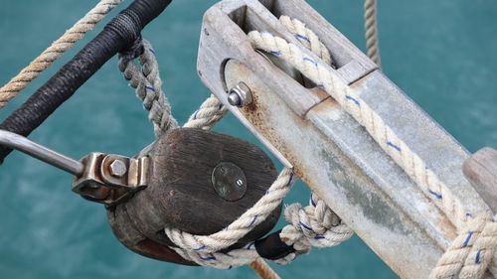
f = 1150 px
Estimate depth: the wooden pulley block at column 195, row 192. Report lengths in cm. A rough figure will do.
approximately 103 cm

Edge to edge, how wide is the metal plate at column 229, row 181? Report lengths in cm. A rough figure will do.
approximately 4 cm

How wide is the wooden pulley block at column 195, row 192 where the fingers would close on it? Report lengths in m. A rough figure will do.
approximately 0.12 m

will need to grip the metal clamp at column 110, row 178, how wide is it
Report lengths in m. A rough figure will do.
approximately 0.05 m

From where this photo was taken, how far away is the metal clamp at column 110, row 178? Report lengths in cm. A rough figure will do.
approximately 103 cm

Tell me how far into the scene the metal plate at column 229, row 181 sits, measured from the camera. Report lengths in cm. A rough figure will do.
approximately 106 cm

